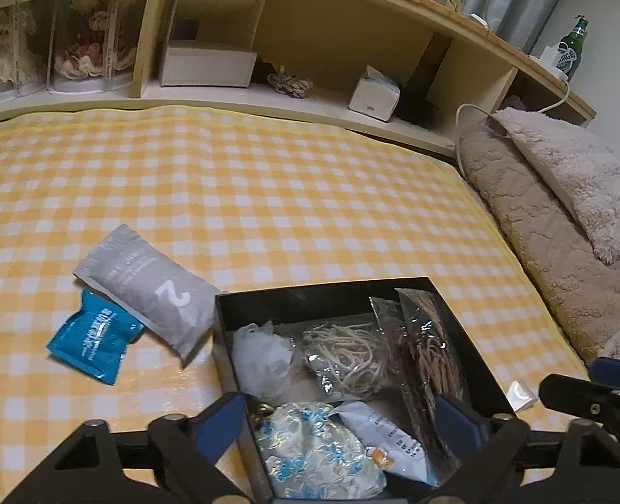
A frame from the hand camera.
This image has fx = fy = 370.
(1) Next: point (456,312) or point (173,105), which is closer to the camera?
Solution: Point (456,312).
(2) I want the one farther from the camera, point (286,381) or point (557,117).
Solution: Point (557,117).
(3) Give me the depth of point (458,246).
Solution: 51.8 cm.
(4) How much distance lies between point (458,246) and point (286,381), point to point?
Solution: 38.0 cm.
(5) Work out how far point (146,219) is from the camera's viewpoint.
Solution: 37.2 cm.
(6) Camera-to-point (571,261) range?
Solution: 48.2 cm.
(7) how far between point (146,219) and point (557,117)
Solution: 100.3 cm.
